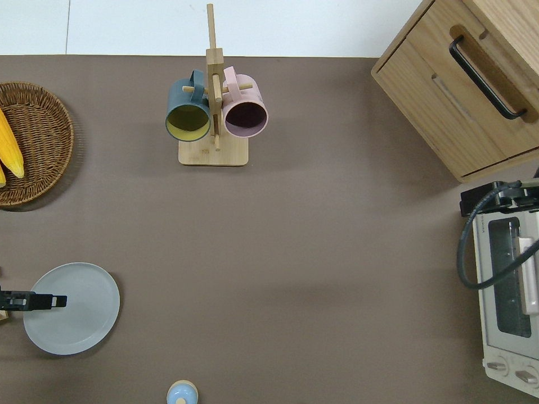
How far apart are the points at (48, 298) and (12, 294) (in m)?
0.06
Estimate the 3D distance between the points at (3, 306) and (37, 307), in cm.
5.2
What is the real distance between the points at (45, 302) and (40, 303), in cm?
2.1
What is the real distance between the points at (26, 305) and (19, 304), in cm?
2.5
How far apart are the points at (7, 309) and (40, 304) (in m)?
0.06
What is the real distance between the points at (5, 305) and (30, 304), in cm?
3.8
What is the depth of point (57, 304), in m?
0.73
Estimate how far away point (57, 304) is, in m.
0.73
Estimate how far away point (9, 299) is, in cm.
66.4
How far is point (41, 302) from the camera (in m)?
0.69
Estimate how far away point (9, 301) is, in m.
0.66
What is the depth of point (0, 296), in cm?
65.3
